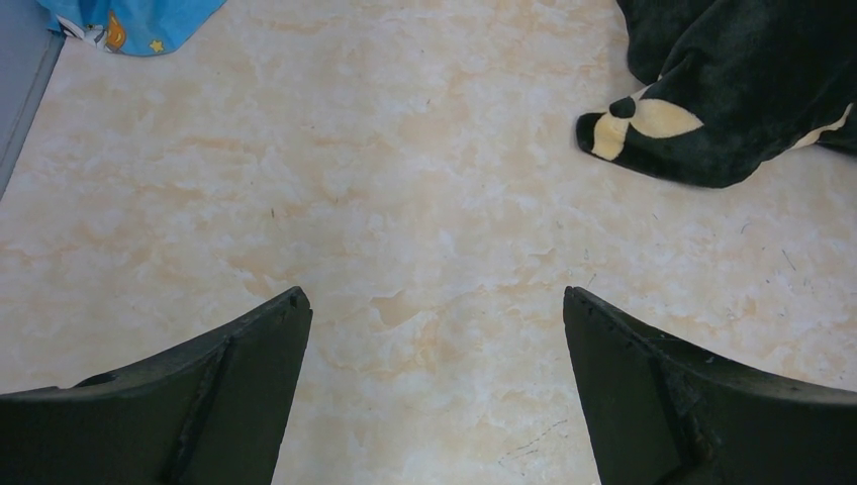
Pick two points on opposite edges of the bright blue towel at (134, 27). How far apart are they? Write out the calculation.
Actual size: about 13.1 cm
Endpoints: (49, 27), (198, 27)
Size in pixels = 198 - 49 = 149 px
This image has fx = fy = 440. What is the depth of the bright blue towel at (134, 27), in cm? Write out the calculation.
Depth = focal length * actual size / size in pixels = 440 * 13.1 / 149 = 38.7 cm
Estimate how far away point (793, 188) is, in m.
0.48
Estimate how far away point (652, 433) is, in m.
0.09
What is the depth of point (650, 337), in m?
0.10
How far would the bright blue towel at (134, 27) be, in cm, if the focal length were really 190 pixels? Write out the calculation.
Depth = focal length * actual size / size in pixels = 190 * 13.1 / 149 = 16.7 cm
